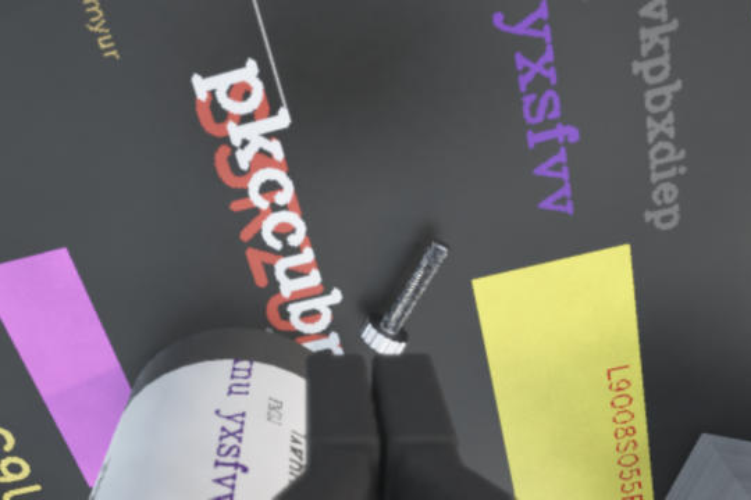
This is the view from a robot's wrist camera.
**How far should I advance the hand so its fingertips are level with the surface at [42, 125] (inches)?**
3.2 inches

**fingertips—the bolt at [390, 324] distance (inches)?**
3.1 inches

**Report fingertip-to-surface at [501, 15] range. In inches, please.**
3.8 inches

**From the tips of the fingers, how far forward along the approach axis is the surface at [664, 293] (inches)?**
3.1 inches

**With depth held fixed, what translation aligns the gripper with the surface at [42, 125] (inches)?**
Left: 2.7 inches; up: 0.8 inches

**How far to the left or right of where the gripper is pointing is the surface at [664, 293] (inches)?**
Right: 3.3 inches

